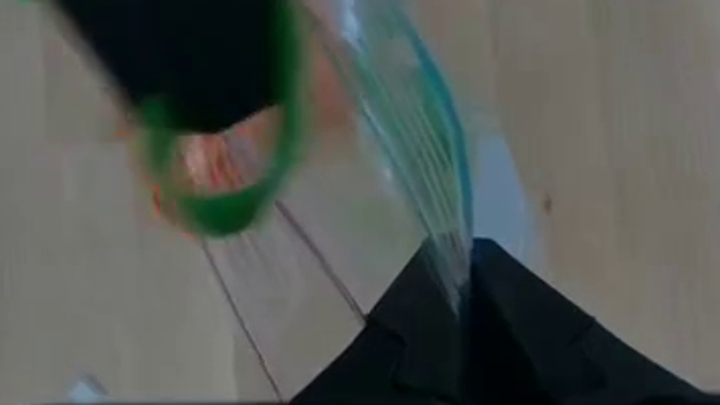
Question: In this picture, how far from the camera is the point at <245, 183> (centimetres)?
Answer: ~30.1 centimetres

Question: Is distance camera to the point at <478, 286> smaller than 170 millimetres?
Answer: yes

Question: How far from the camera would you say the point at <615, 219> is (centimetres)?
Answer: ~27.1 centimetres

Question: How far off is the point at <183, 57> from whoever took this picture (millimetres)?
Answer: ~68 millimetres

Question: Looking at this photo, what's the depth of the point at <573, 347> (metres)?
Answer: ~0.066 metres

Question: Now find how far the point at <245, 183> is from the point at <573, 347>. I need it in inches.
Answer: ~9.7 inches

